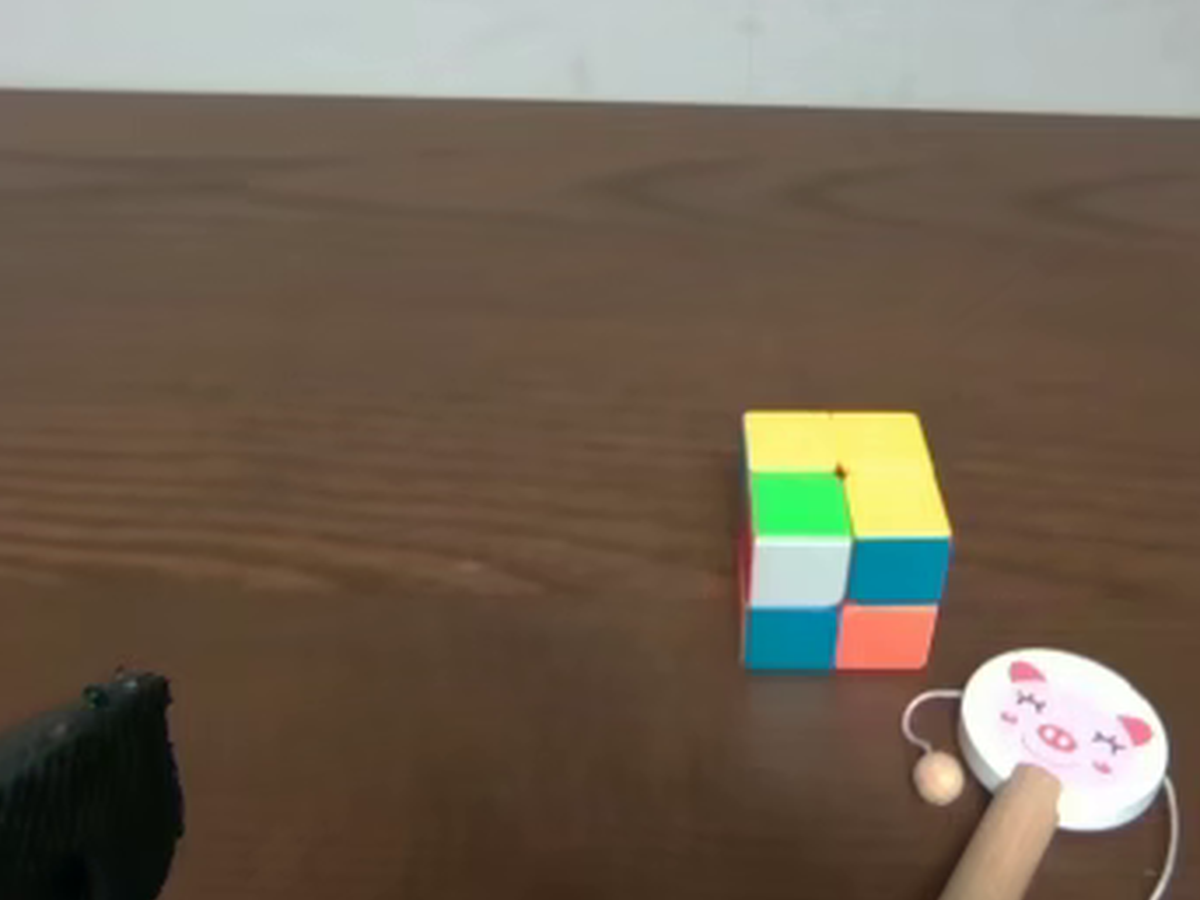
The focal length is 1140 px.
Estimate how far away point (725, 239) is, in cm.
49.9
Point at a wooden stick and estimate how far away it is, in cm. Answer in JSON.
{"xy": [981, 898], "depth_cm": 24.2}
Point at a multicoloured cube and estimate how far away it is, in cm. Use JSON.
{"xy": [848, 537], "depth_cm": 27.9}
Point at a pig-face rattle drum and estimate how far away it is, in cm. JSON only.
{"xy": [1065, 740], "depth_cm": 27.7}
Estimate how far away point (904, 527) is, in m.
0.28
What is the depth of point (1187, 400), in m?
0.41
